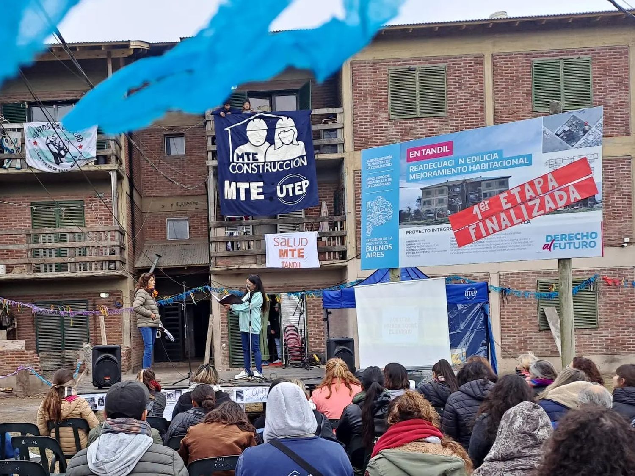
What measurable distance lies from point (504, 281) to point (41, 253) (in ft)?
42.1

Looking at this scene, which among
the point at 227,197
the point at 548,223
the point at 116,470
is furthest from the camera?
the point at 227,197

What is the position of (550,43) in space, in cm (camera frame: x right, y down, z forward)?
(629, -524, 1698)

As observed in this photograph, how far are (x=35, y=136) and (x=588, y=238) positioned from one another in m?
13.9

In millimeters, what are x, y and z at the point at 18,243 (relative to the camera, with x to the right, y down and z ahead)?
(-8411, 161, 17719)

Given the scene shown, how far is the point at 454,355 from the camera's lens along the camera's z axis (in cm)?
1148

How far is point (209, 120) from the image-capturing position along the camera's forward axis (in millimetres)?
17094

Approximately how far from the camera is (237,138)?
1625 centimetres

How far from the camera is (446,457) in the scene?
3285 millimetres

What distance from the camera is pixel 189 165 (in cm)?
2008

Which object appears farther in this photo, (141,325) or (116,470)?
(141,325)

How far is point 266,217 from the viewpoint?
18.5 meters

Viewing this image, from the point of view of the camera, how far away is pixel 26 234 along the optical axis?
685 inches

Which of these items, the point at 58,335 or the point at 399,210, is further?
the point at 58,335

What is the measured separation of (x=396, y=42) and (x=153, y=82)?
44.4ft

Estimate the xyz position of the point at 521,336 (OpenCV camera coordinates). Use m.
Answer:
(5.42, 2.61, 16.73)

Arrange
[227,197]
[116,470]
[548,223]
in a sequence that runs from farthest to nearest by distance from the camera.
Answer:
[227,197] → [548,223] → [116,470]

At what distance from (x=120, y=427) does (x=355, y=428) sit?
105 inches

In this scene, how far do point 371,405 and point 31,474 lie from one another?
2.54 m

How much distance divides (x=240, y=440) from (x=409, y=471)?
5.35 feet

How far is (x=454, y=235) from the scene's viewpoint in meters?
10.7

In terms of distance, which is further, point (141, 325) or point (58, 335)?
point (58, 335)

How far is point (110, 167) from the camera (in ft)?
56.9
